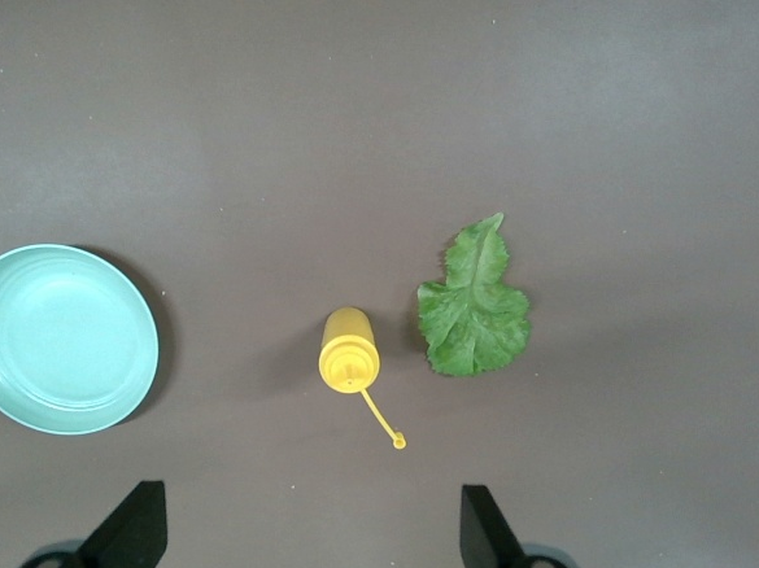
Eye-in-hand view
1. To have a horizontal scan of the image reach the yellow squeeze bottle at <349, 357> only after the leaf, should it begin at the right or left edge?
Right.
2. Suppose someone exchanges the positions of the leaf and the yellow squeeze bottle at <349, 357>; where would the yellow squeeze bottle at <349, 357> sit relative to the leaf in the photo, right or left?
Right.
